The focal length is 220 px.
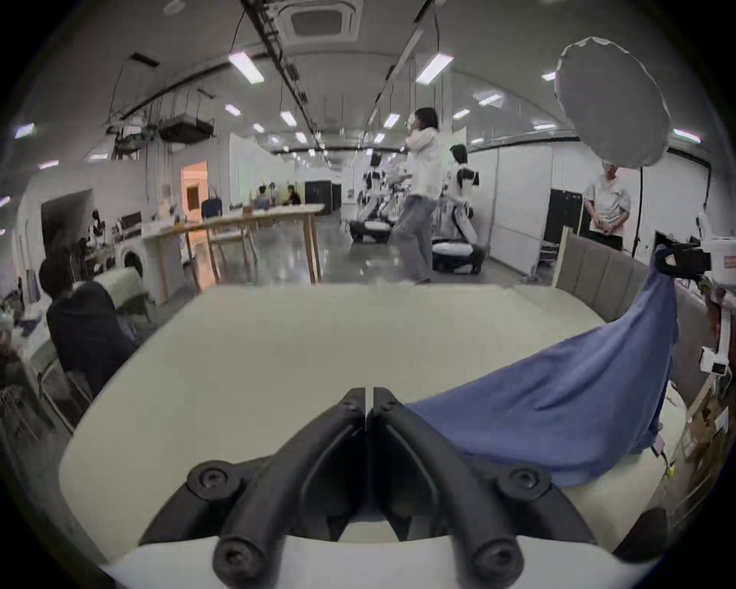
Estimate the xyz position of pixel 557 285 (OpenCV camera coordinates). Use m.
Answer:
(1.156, -0.063, 0.998)

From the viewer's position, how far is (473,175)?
75.98 inches

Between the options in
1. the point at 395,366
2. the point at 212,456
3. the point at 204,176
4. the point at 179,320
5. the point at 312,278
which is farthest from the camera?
the point at 204,176

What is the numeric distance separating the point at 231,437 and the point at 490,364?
2.097 feet

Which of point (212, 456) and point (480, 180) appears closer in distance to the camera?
point (212, 456)

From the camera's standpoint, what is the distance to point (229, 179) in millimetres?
4935

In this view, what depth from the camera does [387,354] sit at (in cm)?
56.7

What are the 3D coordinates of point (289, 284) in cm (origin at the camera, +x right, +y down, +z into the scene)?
(-36.8, -4.9, 96.8)

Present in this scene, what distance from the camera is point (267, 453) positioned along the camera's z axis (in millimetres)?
297

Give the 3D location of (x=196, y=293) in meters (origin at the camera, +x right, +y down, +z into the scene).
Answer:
(-1.865, -0.024, 1.893)

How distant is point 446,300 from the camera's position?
2.811 feet

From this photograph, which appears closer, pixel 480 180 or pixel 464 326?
pixel 464 326

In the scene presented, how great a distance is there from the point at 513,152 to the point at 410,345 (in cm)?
325.4

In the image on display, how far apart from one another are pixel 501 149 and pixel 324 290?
3.35 meters

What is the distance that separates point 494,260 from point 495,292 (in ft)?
8.23

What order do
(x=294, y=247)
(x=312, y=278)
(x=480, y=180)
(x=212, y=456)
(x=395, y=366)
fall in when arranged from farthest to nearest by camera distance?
(x=294, y=247), (x=480, y=180), (x=312, y=278), (x=395, y=366), (x=212, y=456)

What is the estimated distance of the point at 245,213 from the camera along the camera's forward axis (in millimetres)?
1510

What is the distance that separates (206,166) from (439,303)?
24.649ft

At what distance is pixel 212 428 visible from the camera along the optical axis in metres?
0.32

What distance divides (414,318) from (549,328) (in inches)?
21.86

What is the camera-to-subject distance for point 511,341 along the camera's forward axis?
23.52 inches

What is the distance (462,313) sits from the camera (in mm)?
768

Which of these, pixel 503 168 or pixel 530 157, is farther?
pixel 503 168
